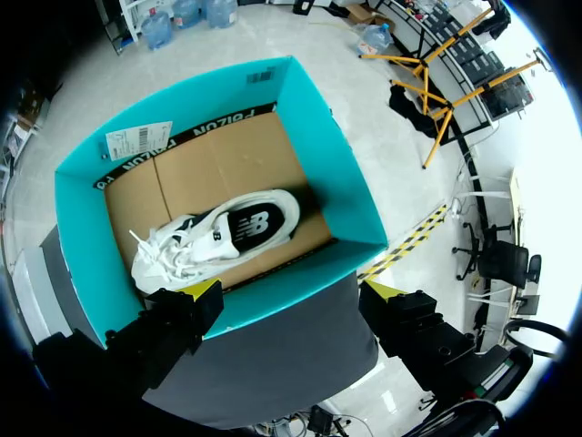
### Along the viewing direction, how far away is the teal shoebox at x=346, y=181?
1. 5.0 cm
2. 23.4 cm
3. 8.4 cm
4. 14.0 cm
2. 23.4 cm

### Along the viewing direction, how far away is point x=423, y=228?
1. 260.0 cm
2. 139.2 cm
2. 139.2 cm

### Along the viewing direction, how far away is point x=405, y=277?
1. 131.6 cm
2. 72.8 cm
1. 131.6 cm

